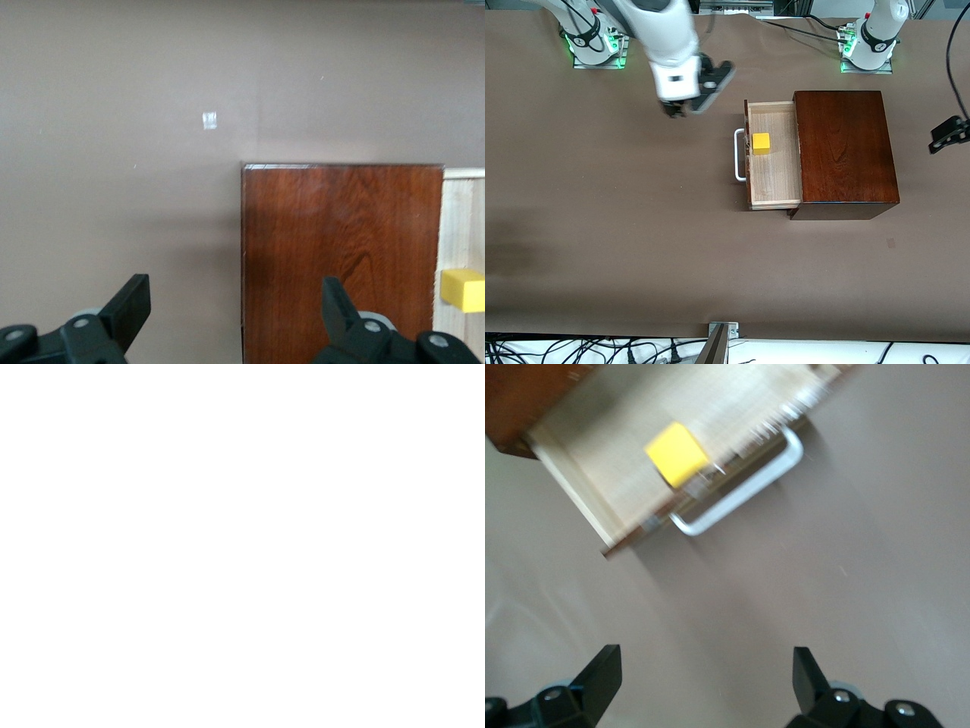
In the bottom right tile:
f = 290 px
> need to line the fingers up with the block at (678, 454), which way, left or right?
left
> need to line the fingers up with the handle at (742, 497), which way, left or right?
right
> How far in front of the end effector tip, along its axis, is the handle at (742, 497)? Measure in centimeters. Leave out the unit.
20.9
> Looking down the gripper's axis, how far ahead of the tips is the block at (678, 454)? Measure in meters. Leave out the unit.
0.180
